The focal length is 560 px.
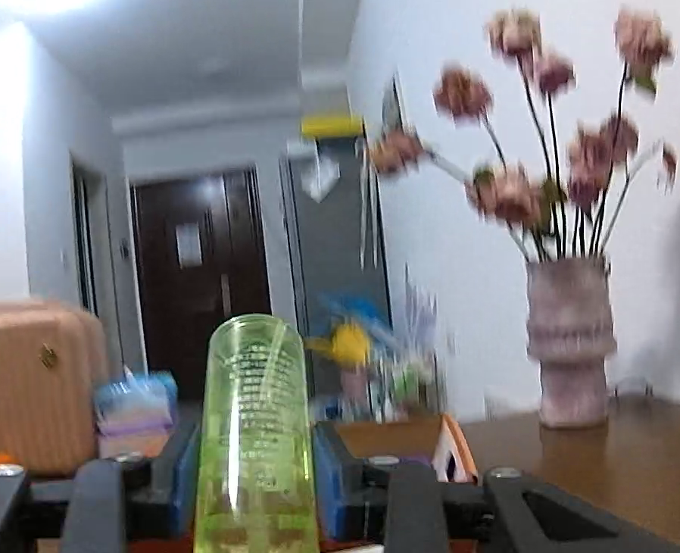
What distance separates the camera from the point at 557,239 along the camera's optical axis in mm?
731

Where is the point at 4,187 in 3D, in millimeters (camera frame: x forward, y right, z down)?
(2684, -1820, -514)

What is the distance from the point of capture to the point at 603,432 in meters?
0.68

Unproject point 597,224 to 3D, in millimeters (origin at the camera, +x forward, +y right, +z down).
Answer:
(723, 358, -73)

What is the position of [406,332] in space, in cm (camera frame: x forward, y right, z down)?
(290.9, 34.5, 28.5)

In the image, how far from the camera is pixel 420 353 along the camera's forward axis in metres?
2.41

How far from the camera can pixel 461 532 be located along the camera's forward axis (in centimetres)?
9.1

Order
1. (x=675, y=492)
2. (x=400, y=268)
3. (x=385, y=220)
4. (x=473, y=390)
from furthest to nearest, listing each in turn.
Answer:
(x=385, y=220) → (x=400, y=268) → (x=473, y=390) → (x=675, y=492)

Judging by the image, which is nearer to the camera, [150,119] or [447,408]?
[447,408]

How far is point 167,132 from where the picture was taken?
189.18 inches

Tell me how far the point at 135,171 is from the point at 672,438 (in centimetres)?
489.6

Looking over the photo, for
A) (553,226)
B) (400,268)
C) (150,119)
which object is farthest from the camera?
(150,119)

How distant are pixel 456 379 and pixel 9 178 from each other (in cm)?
250.8

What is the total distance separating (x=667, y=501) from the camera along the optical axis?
43.9 centimetres

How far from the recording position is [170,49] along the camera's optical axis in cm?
355.9

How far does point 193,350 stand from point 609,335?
4447 millimetres

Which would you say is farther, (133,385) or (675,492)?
(133,385)

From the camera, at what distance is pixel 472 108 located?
26.09 inches

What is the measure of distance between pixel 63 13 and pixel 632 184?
3.10 metres

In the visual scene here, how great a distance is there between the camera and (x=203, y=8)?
3.06 metres

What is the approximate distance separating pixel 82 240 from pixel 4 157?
1182 mm

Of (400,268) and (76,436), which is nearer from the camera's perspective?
(76,436)

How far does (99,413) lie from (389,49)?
2251 millimetres
